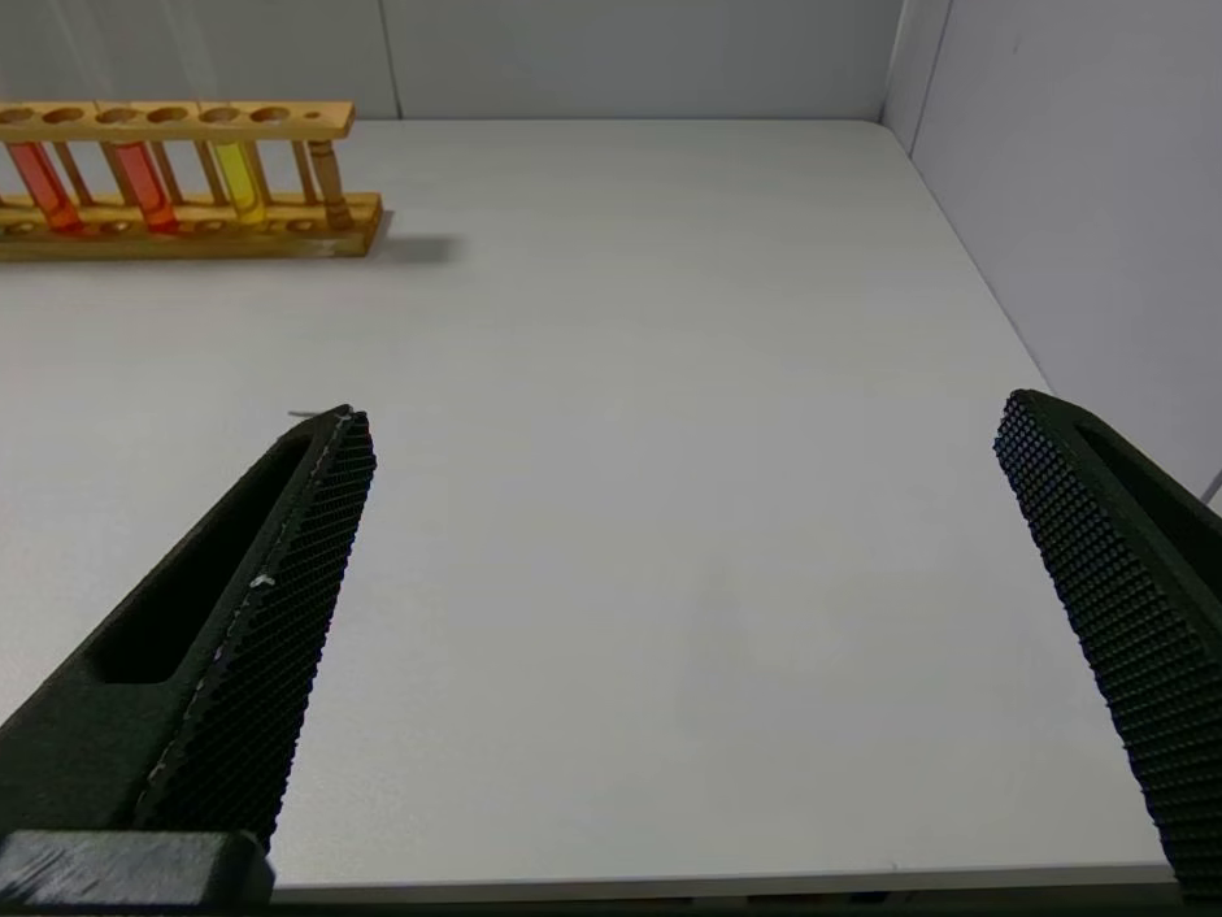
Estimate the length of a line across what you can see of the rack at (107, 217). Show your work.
Real size ≈ 9.4 cm
Opposite edges: (83, 103), (83, 259)
Apparent size = 259 − 103 = 156 px
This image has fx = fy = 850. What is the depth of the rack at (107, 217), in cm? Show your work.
Distance = focal length × real size ÷ apparent size = 850 × 9.4 ÷ 156 = 51.2 cm
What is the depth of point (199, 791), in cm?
6.7
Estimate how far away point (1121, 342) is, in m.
0.438
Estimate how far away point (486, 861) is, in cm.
24.6
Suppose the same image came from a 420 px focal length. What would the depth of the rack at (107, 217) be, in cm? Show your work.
Distance = focal length × real size ÷ apparent size = 420 × 9.4 ÷ 156 = 25.3 cm
